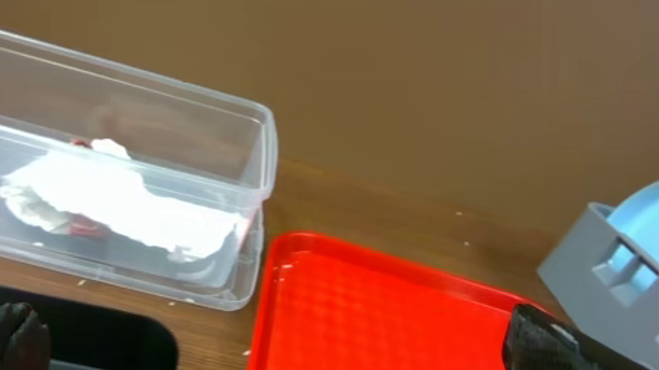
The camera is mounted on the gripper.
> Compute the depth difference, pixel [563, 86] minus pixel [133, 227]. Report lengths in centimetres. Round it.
Approximately 28 cm.
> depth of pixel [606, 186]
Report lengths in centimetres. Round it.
Approximately 70 cm.
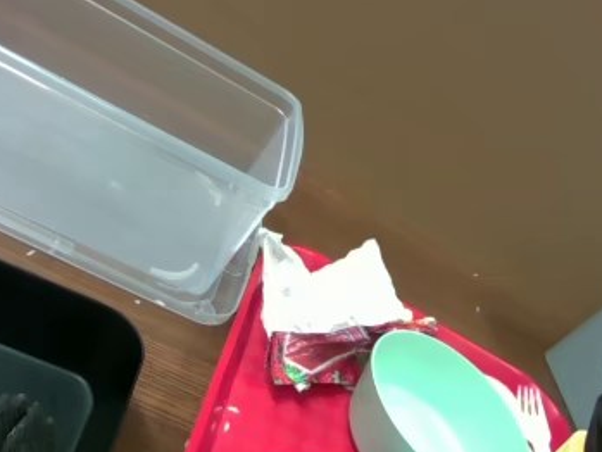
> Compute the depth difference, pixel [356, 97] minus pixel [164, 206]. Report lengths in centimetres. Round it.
Approximately 25 cm.
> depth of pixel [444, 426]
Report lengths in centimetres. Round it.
Approximately 39 cm.
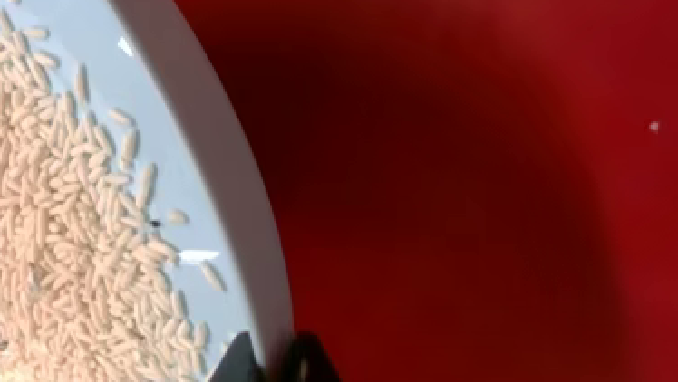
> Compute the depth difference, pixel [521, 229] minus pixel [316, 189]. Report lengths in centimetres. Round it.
Approximately -2 cm.
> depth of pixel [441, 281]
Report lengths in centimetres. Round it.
Approximately 16 cm.
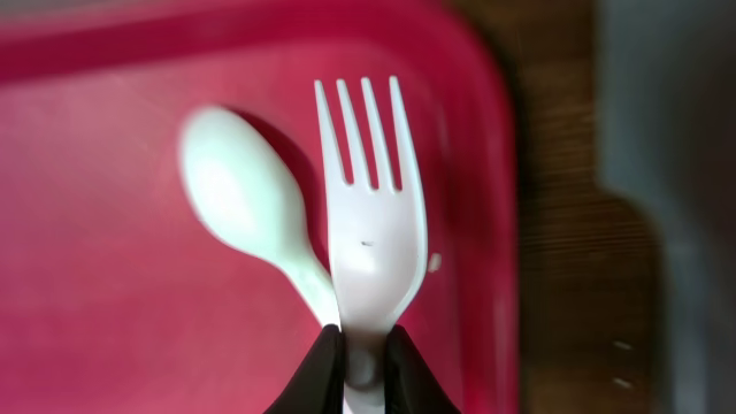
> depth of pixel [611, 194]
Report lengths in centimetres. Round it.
Approximately 12 cm.
